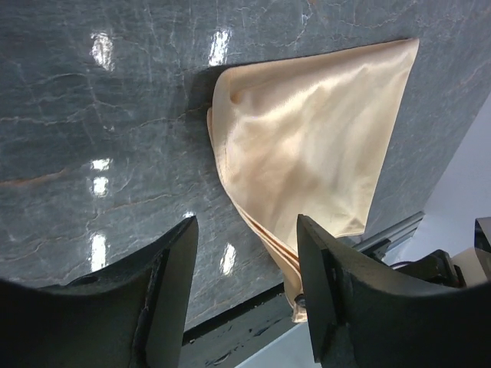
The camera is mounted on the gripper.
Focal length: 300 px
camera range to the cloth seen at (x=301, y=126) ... 234 millimetres
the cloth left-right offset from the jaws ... right: 42 millimetres
